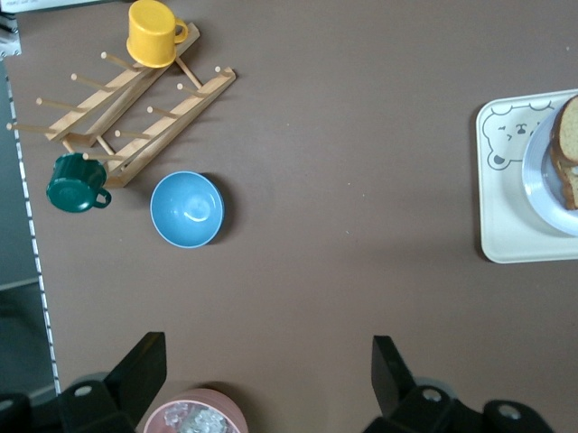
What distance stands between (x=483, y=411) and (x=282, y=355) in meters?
0.61

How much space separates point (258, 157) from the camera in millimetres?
631

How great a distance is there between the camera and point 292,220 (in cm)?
63.5

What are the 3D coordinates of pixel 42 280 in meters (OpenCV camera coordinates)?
(-0.527, 0.126, 0.734)

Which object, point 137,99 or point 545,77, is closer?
point 545,77

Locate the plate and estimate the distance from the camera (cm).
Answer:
[541,185], 56.2 cm

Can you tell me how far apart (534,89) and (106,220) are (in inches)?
31.30

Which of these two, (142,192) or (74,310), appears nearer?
(142,192)

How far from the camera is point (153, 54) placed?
0.55 m

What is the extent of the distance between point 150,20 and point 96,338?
621 mm

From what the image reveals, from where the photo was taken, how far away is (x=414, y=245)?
1.992 ft

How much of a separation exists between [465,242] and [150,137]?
22.17 inches

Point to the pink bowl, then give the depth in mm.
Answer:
(194, 417), 662 mm

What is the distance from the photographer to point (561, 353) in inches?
23.25

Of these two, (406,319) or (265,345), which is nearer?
(406,319)

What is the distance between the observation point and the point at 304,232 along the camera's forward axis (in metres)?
0.63

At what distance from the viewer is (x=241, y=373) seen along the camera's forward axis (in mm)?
688

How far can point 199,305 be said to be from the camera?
0.68 metres

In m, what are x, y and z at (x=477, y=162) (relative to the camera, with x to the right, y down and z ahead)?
(0.307, -0.095, 0.575)
